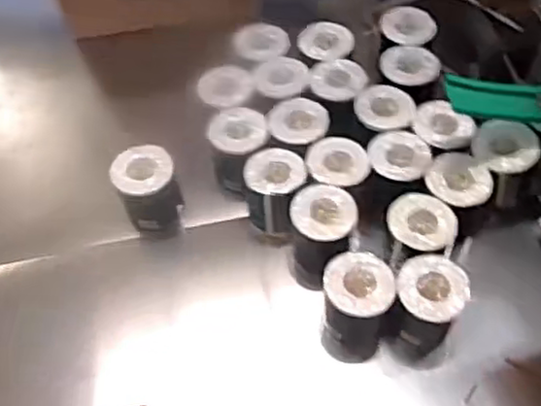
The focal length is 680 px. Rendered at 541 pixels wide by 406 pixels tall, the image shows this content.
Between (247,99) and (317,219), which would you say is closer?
(317,219)

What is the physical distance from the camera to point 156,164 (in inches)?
40.26

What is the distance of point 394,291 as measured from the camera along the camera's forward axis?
903 millimetres

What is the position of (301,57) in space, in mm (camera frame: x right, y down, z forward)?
(53, -246, 1144)

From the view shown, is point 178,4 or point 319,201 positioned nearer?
point 319,201

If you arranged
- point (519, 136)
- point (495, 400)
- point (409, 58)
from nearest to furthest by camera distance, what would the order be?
point (495, 400) → point (519, 136) → point (409, 58)

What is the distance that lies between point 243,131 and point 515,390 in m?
0.543

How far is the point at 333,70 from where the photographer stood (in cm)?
111.5

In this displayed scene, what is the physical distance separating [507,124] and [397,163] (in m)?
0.186

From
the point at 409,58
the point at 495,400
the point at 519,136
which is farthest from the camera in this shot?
the point at 409,58

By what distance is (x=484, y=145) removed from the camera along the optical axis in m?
1.012

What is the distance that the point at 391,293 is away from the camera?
89.1 cm

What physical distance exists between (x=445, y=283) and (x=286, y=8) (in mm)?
1515

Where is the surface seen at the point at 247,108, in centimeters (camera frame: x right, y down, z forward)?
(-3.7, -15.2, 108.6)

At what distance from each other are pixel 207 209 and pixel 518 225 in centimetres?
50.2

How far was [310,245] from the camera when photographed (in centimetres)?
105.0

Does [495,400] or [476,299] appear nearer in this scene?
[495,400]

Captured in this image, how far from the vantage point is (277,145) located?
103.8cm

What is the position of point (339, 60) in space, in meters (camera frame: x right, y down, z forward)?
(0.114, -0.236, 1.122)

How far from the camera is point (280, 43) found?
3.835 ft

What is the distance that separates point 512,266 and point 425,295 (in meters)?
0.241

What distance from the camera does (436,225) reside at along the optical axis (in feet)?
3.134

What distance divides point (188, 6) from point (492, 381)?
0.801m
